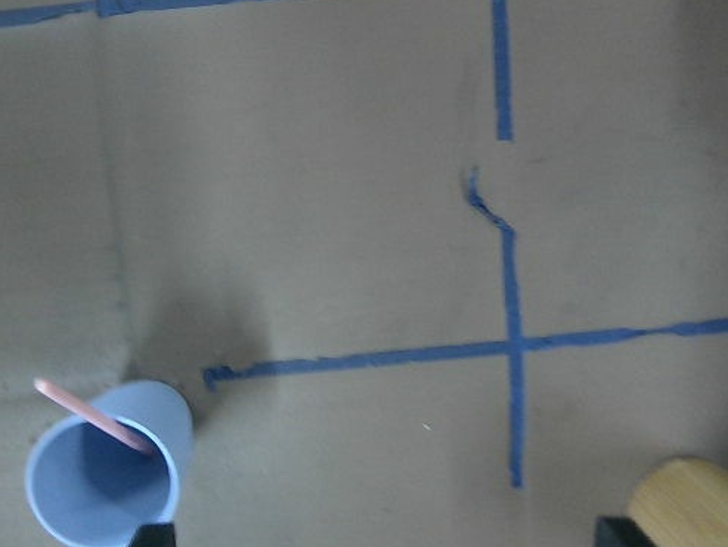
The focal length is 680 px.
Query: Tell me the distance between the camera and the surface at x=389, y=158. (Unit: cm)
Result: Approx. 43.2 centimetres
Query: What distance is the surface at x=582, y=309 from the camera at in cm?
Result: Approx. 45.2 centimetres
Query: The surface at x=226, y=175 — depth in cm?
Result: Approx. 42.9 centimetres
Query: What depth would a depth sensor at the camera report for the surface at x=228, y=501 in cm?
Result: Approx. 46.1 centimetres
Query: Where along the depth axis is the surface at x=553, y=479, counting from the camera in cm?
Result: Approx. 46.8 centimetres
Query: I want to know how far the surface at x=508, y=407 is from the camera. (Unit: cm)
Result: Approx. 45.9 centimetres
Query: Can you measure the surface at x=226, y=175 to the surface at x=508, y=407 in cm?
Result: Approx. 24.0 centimetres
Query: From where this photo was taken, how far away is the surface at x=473, y=222 in cm?
Result: Approx. 44.0 centimetres
